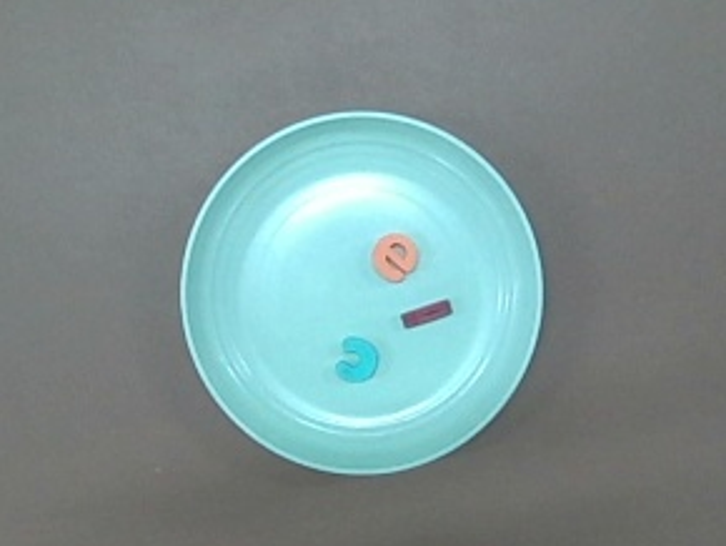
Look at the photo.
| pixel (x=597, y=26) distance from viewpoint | 55.3 cm |
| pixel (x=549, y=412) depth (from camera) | 56.2 cm |
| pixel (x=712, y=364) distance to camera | 56.2 cm |
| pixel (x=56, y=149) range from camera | 55.3 cm |
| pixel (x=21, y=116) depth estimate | 55.2 cm |
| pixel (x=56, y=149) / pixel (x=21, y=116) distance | 2.6 cm |
